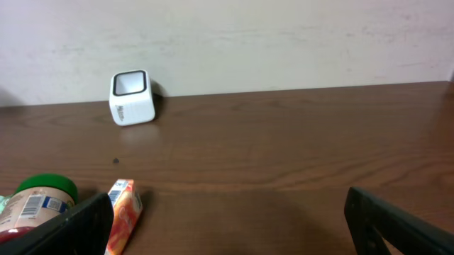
Is the red packet at pixel (126, 202) on the gripper's right or left side?
(A) right
(B) left
=> (B)
Is the red packet at pixel (126, 202) still farther away than 12 inches along the line the tool tip is pointing?
(A) Yes
(B) No
=> (B)
